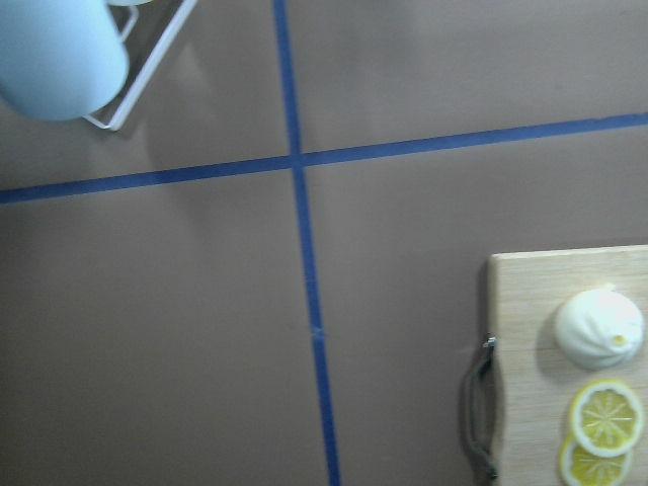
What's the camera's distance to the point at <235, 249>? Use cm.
Looks like 37.2 cm.
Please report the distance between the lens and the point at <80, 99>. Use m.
The point at <80, 99> sits about 0.259 m away.
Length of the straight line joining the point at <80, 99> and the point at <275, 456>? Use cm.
That's roughly 30.0 cm.
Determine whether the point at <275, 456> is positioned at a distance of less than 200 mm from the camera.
Nope
